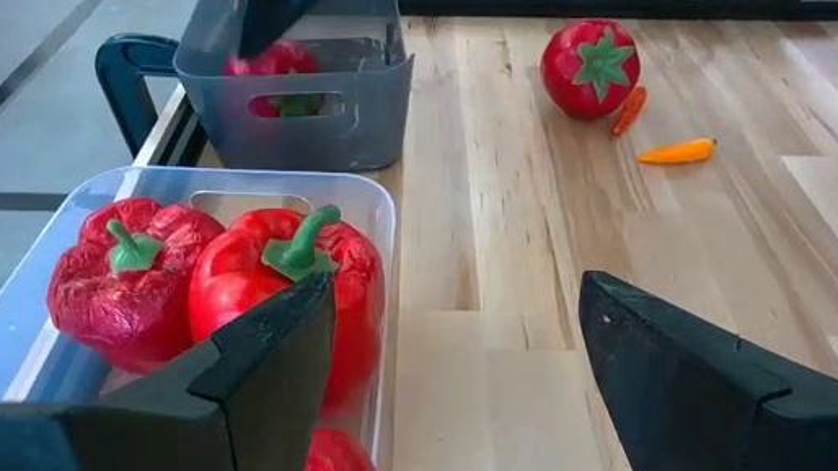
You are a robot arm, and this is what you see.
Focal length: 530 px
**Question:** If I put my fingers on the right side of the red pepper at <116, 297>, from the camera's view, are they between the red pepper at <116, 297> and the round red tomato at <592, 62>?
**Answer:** Yes.

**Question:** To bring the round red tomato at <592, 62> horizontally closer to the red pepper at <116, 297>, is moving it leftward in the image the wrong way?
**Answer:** No.

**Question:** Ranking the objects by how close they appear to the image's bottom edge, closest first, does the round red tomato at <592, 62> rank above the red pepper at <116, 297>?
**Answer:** No.

